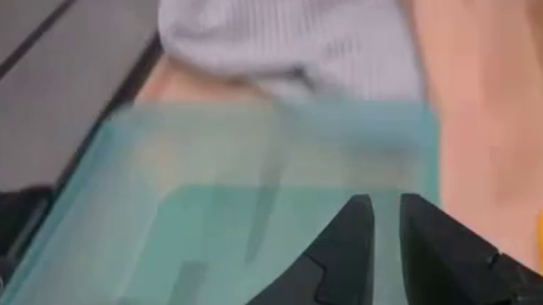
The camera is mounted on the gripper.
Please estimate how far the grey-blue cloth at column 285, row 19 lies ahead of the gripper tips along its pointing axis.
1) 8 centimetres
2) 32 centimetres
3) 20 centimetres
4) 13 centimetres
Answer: 2
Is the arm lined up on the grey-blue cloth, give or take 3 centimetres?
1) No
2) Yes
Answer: 1
